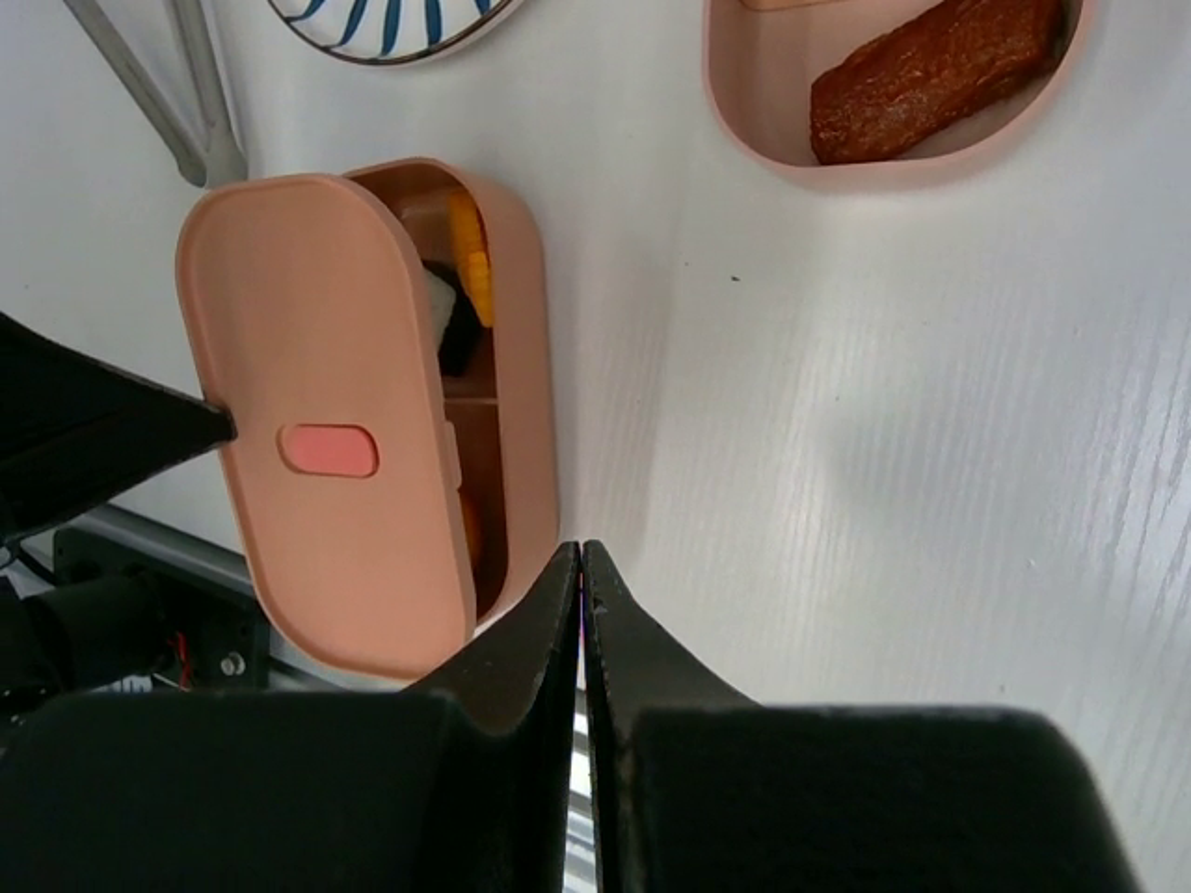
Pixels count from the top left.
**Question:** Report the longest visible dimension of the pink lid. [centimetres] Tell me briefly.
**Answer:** In real life, the pink lid is about 18.6 cm long.

